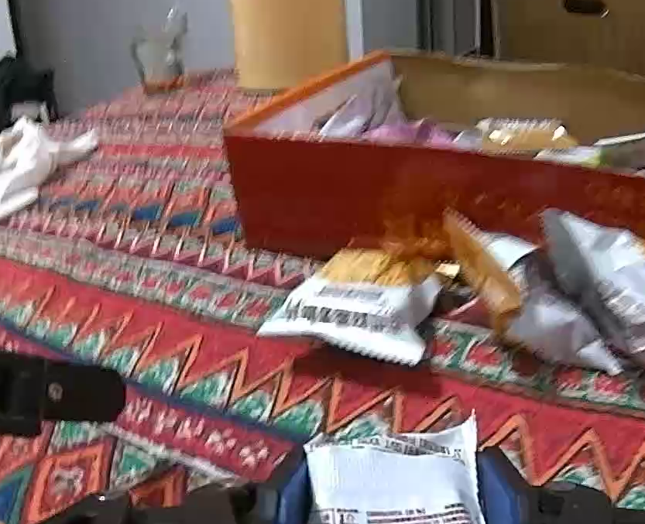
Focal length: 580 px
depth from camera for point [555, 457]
The range from the camera to point [555, 457] is 6.8 in.
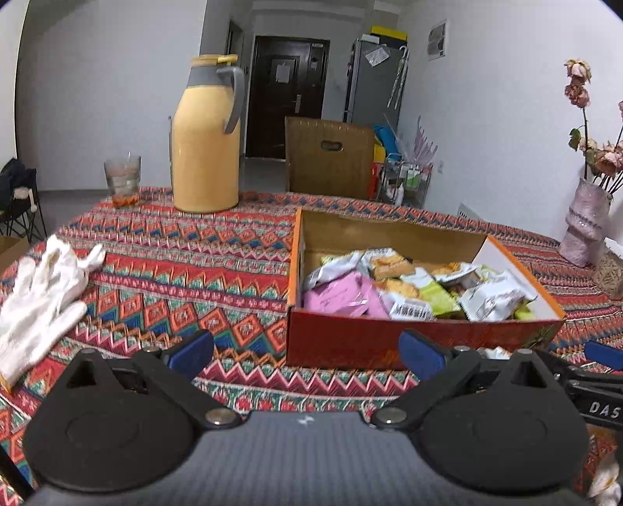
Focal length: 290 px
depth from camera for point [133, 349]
The range from the camera to point [133, 349] is 9.3 in.
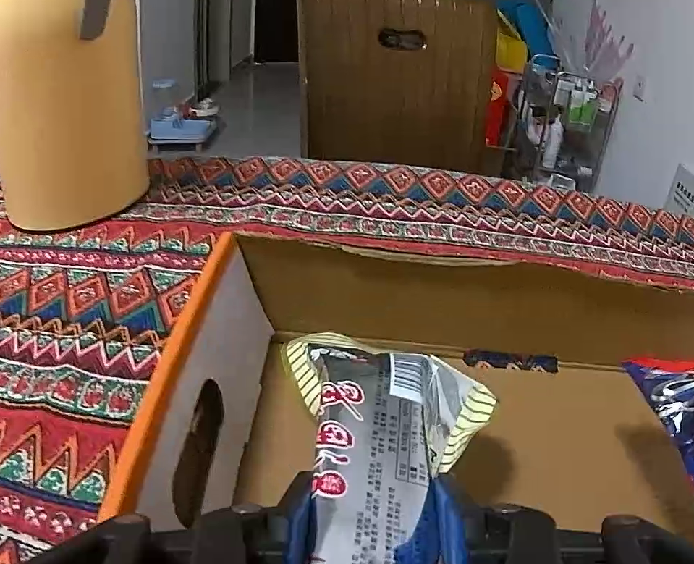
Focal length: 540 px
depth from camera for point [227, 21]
The range from the camera to point [227, 21] is 138.9 in.
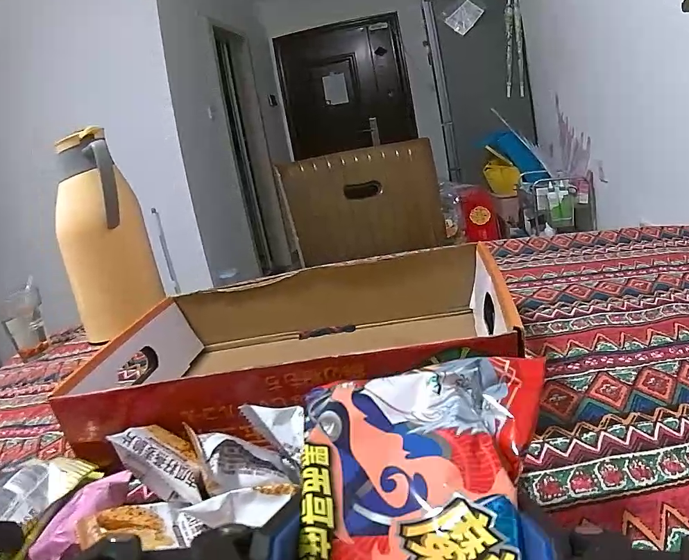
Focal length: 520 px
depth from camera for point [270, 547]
The range from the camera to point [270, 547] is 3.7 in.
